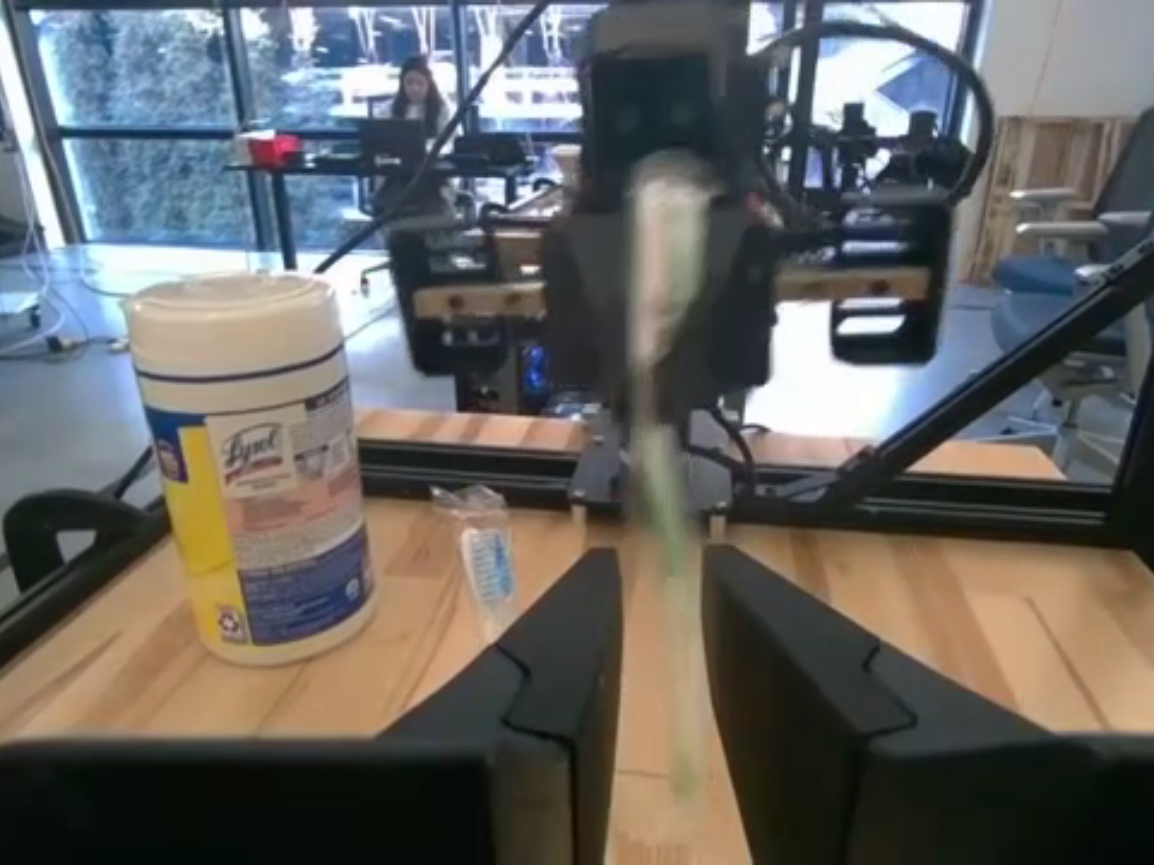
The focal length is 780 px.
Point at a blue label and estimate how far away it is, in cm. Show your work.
Pixel: (306, 597)
Edges: (247, 613), (363, 573)
Size in pixels = sqrt((363 - 247)^2 + (613 - 573)^2) = 123 px
True size: about 6.8 cm
Depth = focal length * true size / size in pixels = 780 * 6.8 / 123 = 43.1 cm
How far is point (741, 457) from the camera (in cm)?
63.7
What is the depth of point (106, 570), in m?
0.537
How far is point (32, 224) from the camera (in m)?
4.463
